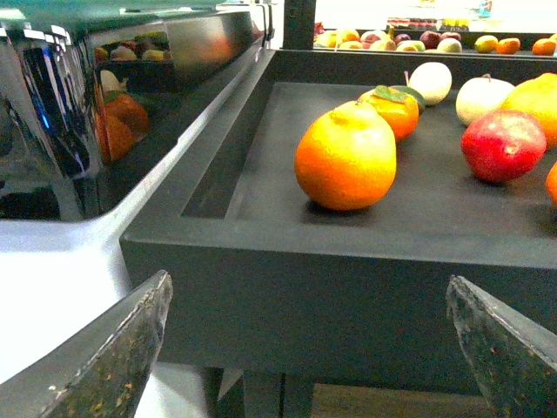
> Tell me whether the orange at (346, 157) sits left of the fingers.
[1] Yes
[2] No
2
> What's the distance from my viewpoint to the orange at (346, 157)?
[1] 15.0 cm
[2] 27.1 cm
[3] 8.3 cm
2
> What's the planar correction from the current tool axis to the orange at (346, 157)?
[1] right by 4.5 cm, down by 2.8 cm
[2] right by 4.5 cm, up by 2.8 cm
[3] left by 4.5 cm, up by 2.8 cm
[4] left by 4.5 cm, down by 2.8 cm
1
